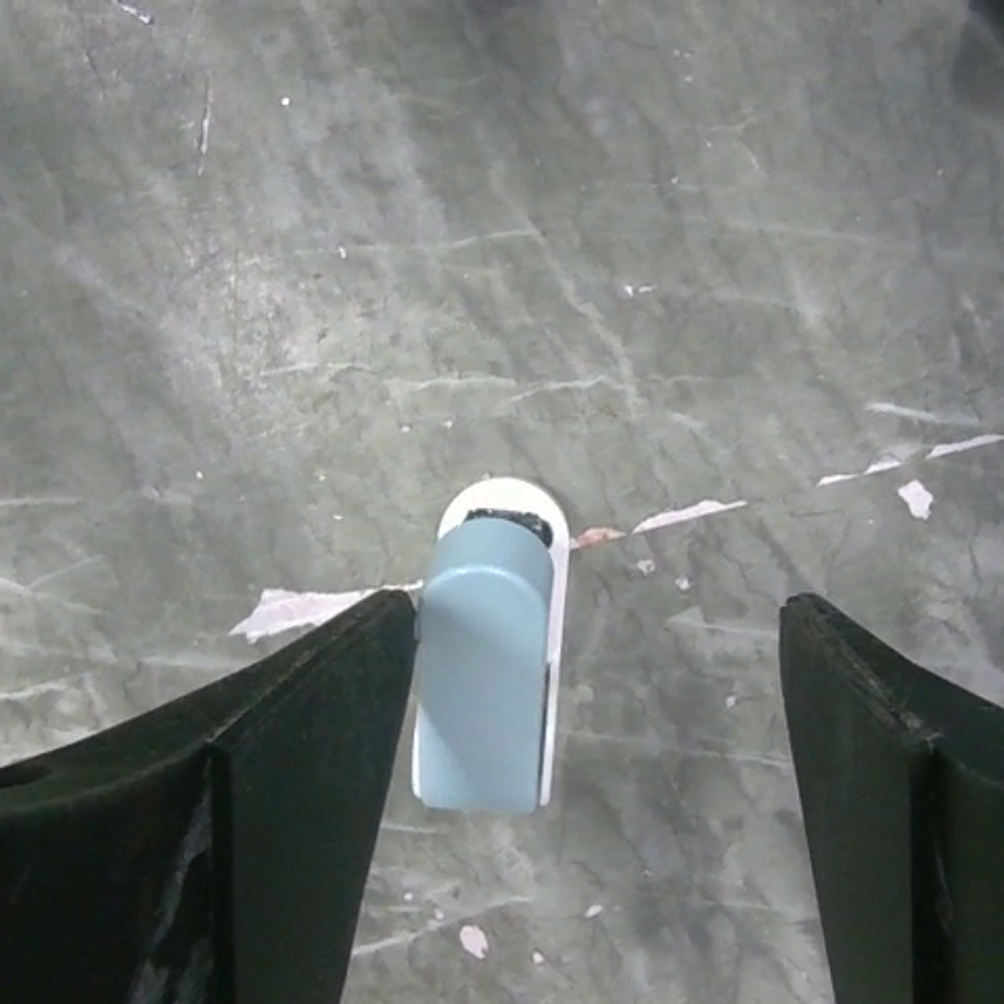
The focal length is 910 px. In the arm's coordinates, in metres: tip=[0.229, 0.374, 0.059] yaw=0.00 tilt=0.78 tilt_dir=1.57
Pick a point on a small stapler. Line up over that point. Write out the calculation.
Small stapler: at (488, 666)
Spot straight below the gripper: (606, 562)
Gap right in the picture: about -0.018 m
Gap up in the picture: about -0.009 m
Picture right, in the arm's axes = (cos(yaw), sin(yaw)) = (cos(0.00), sin(0.00)) = (1.000, 0.000)
Picture up, in the arm's axes = (-sin(yaw), cos(yaw)) = (0.000, 1.000)
Move = gap right * picture right + gap up * picture up = -0.018 * (1.000, 0.000) + (-0.009) * (0.000, 1.000) = (-0.018, -0.009) m
New position = tip + move = (0.229, 0.374) + (-0.018, -0.009) = (0.211, 0.365) m
Distance to move = sqrt((-0.018)^2 + (-0.009)^2) = 0.02012 m
Lined up before the move (within 0.02 m)? 0.02012 >= 0.02, so no
